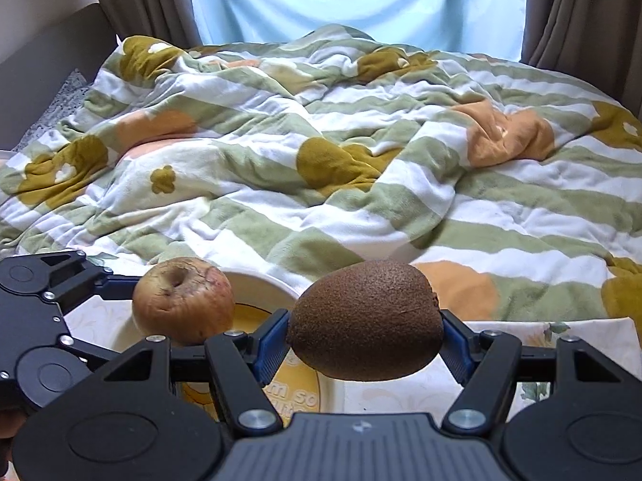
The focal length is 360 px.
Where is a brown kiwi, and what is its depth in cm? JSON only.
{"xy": [367, 322], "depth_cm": 11.2}
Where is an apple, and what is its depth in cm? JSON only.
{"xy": [184, 300], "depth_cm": 16.9}
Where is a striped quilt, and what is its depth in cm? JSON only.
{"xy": [317, 154], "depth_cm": 61.4}
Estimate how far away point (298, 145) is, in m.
0.63
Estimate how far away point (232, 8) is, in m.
1.20
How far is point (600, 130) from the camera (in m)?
0.68
